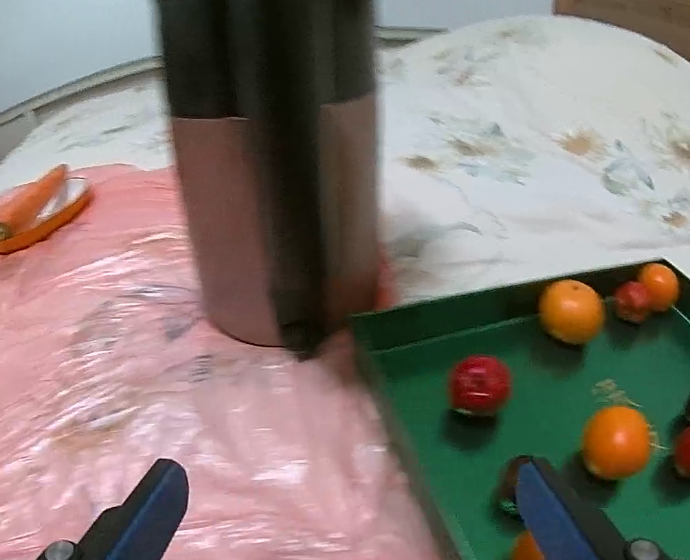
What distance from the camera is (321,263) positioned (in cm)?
25.1

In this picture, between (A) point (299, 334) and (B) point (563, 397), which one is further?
(A) point (299, 334)

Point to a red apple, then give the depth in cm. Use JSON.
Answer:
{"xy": [480, 385], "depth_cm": 19.5}

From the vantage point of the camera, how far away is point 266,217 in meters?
0.227

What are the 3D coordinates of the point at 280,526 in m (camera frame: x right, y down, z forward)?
(-0.029, 0.105, 0.159)

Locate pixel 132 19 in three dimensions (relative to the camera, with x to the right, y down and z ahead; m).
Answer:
(-0.939, -1.219, 1.470)

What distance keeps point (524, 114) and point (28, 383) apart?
75.3 cm

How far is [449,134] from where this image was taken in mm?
586

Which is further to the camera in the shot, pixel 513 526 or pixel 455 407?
pixel 455 407

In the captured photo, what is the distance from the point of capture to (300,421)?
21.3cm

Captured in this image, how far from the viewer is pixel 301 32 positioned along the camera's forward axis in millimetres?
128

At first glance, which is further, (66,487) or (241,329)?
(241,329)

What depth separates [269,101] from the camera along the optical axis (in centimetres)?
15.7

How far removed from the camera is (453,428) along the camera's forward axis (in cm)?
20.6

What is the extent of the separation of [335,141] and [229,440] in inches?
6.53

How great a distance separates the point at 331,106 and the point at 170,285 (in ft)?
0.675

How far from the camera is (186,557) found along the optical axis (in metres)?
0.143

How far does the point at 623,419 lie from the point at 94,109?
4.464 ft

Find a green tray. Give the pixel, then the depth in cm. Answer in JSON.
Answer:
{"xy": [406, 329], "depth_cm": 25.5}
